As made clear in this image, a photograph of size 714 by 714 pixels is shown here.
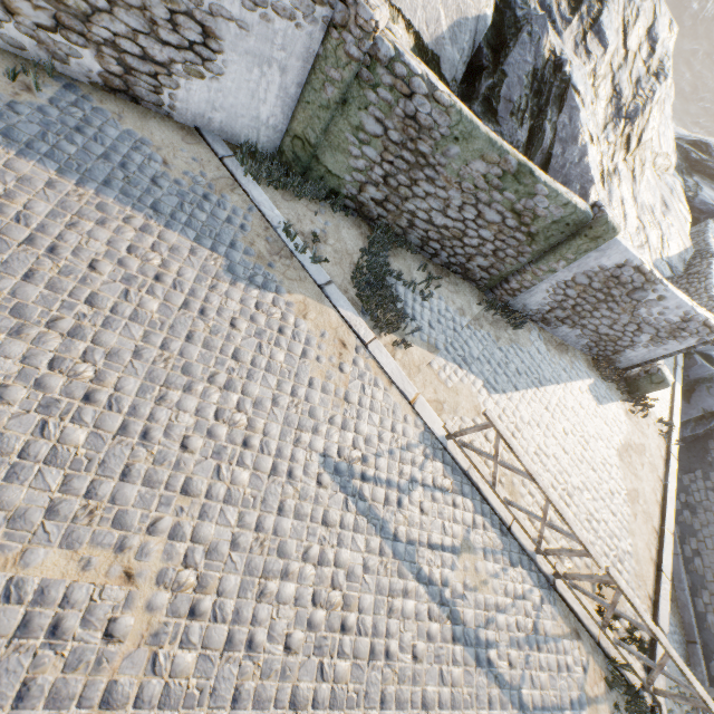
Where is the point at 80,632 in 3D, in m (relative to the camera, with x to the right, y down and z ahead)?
(-2.78, 2.77, 3.60)

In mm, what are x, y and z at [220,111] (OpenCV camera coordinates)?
(-2562, -4611, 6691)

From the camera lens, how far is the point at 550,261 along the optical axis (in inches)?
339

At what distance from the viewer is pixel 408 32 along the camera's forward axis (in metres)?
7.32

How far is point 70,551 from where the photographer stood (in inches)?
149

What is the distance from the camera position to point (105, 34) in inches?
217

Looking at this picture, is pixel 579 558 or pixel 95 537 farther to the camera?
pixel 579 558

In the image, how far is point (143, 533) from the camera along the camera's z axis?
4.15m

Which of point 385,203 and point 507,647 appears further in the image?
point 385,203

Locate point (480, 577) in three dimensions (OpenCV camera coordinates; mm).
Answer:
(2173, 3884, 6293)

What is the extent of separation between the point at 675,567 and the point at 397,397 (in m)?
17.4

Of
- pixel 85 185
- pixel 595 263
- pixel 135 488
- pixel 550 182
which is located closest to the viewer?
pixel 135 488

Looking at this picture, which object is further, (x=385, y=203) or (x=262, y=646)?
(x=385, y=203)

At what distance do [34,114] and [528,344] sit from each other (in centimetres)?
1135

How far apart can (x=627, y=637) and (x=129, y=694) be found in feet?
29.1

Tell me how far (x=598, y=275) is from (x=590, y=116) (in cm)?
438

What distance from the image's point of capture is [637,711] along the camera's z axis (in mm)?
6941

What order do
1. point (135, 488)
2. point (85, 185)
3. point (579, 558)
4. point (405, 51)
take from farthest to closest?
point (579, 558), point (405, 51), point (85, 185), point (135, 488)

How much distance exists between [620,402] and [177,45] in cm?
1452

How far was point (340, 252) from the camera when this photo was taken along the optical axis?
25.2ft

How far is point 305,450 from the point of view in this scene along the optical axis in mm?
5551

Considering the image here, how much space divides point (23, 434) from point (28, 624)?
1.87 metres

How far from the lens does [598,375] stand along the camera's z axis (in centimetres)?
1163
